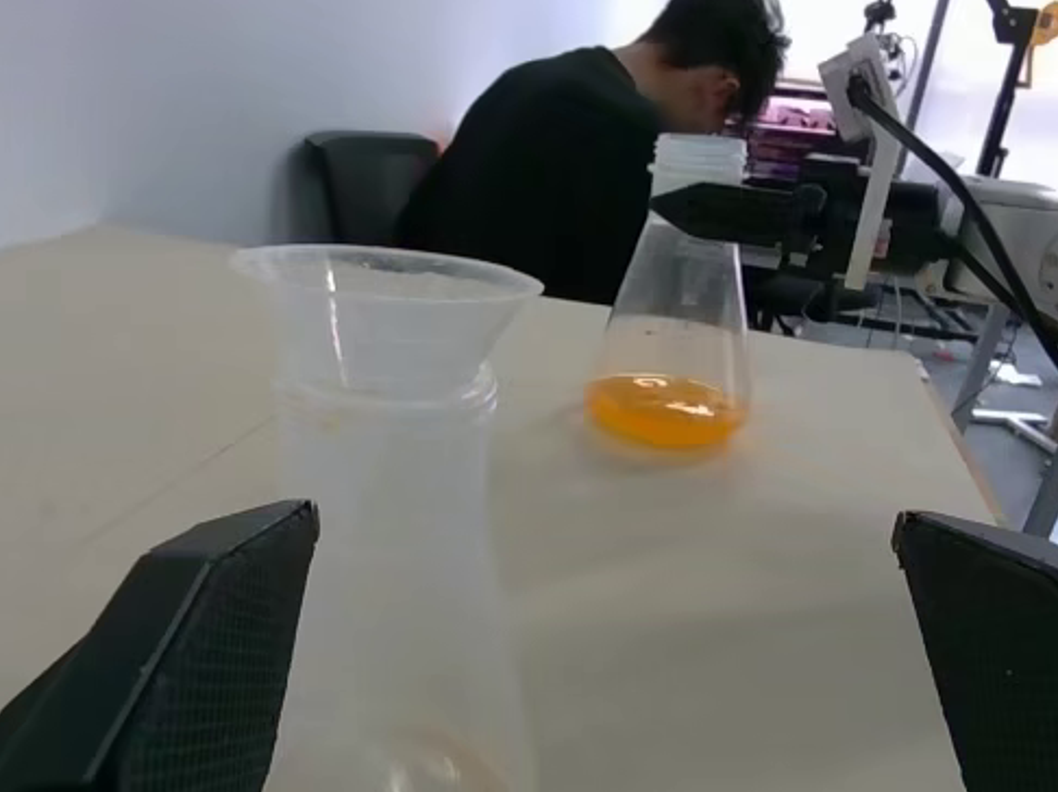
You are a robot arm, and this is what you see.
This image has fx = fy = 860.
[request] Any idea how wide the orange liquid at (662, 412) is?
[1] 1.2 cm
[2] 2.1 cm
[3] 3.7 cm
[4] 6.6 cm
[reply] 3
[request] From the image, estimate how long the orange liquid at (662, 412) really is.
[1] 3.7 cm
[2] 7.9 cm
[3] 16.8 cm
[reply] 2
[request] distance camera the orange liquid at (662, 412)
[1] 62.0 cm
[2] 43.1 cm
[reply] 2
